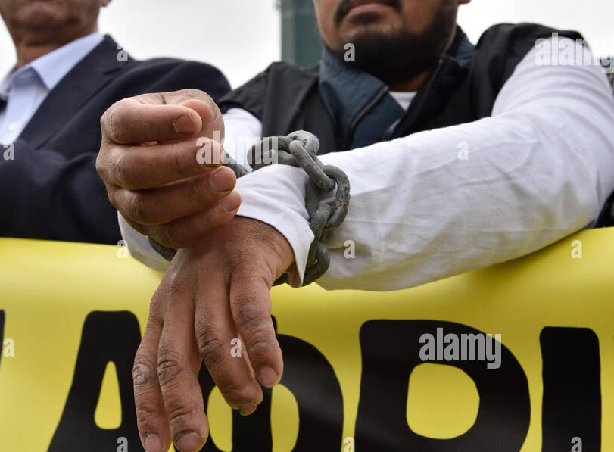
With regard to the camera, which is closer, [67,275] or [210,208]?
[210,208]

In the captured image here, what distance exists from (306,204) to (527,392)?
0.60 m

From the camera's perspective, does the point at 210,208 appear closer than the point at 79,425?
Yes

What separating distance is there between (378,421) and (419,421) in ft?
0.27

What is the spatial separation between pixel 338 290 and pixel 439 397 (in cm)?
29

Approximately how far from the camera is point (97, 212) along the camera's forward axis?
233 cm

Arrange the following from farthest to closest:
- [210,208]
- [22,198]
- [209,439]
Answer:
1. [22,198]
2. [209,439]
3. [210,208]

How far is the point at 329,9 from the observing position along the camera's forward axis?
2.49 metres

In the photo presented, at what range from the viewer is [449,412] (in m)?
1.78

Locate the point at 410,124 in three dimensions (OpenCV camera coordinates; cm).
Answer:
(25, -25, 223)

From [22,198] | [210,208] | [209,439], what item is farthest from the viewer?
[22,198]

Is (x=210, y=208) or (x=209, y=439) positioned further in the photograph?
(x=209, y=439)

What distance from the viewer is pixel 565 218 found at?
1.75 metres

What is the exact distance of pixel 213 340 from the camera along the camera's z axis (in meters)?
1.20

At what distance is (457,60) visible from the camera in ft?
7.76

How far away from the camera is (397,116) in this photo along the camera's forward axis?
2.31 meters

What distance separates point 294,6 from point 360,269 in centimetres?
387

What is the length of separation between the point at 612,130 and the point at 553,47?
280 millimetres

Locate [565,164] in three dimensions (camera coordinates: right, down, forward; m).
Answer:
(0.48, -0.11, 1.73)

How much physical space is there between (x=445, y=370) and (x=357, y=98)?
32.0 inches

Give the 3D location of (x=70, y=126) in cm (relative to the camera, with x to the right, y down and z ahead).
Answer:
(-70, -30, 266)

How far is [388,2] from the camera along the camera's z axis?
7.99 feet

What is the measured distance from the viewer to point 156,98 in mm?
1283
